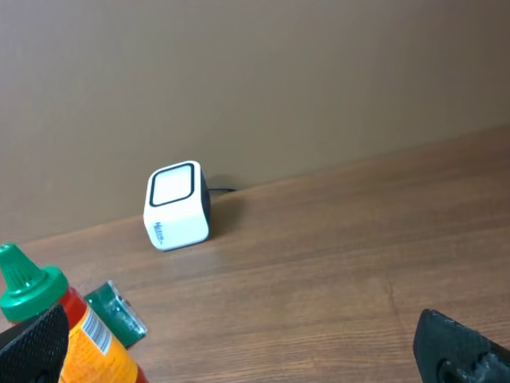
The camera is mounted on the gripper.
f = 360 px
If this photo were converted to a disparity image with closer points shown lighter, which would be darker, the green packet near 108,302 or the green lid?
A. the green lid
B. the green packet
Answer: B
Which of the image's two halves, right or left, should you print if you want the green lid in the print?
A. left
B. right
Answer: A
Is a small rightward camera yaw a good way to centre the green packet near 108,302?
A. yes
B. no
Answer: B
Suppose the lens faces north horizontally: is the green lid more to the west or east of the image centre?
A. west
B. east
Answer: A
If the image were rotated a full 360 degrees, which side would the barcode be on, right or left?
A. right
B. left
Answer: B
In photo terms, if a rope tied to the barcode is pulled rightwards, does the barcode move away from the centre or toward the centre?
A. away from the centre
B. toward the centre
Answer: B
